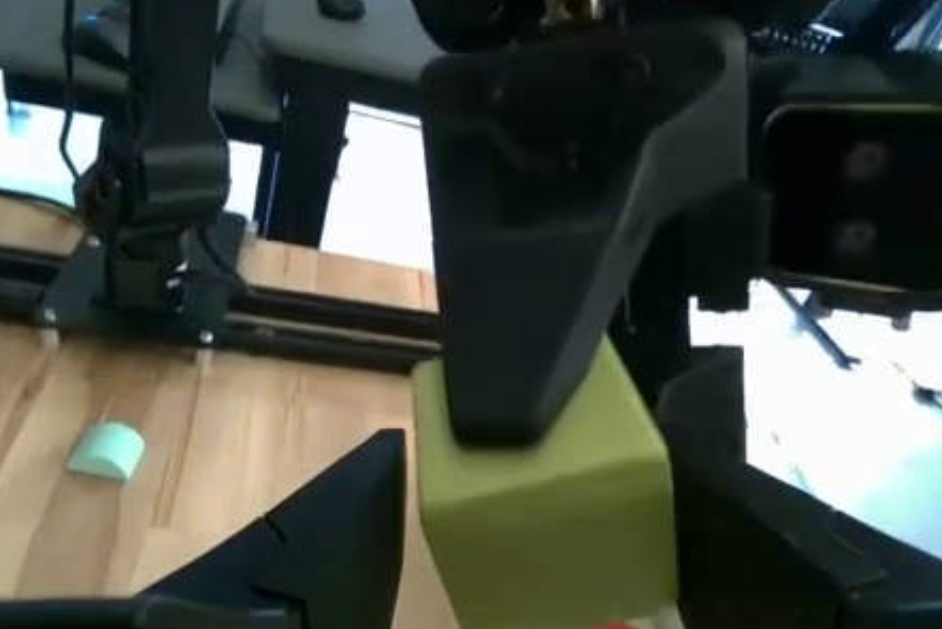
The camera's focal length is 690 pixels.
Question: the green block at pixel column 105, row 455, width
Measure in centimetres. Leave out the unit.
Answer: 3.8

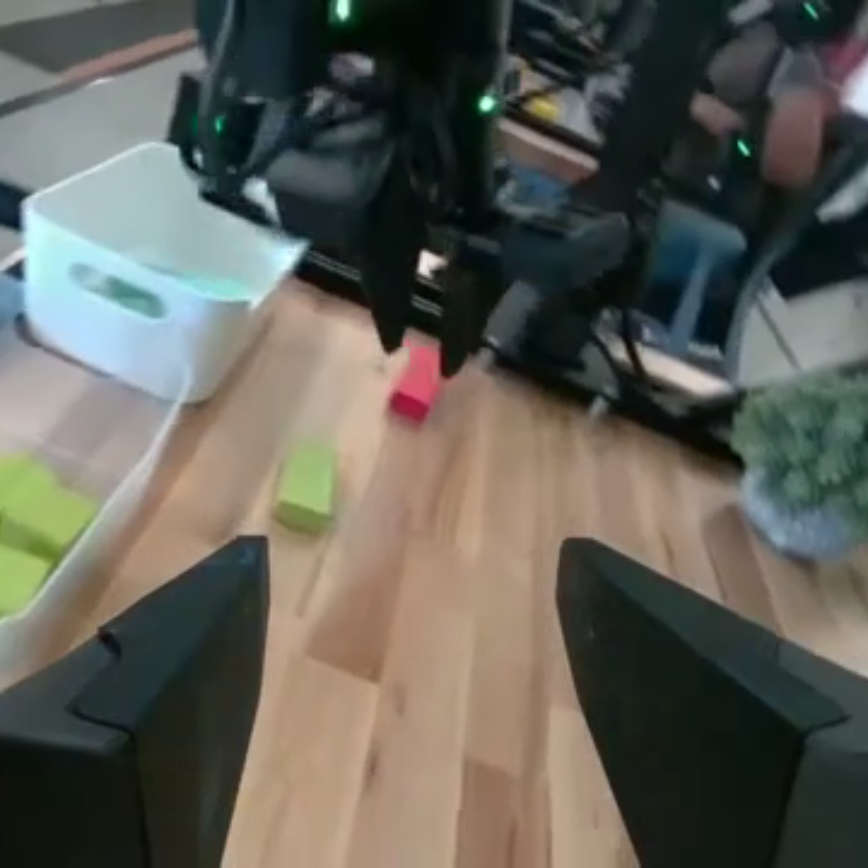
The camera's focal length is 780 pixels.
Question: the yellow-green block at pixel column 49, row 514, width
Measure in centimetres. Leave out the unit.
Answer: 3.1

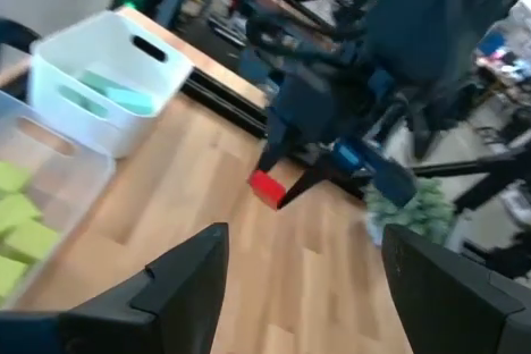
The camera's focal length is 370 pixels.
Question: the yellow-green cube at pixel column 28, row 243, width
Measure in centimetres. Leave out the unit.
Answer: 3.2

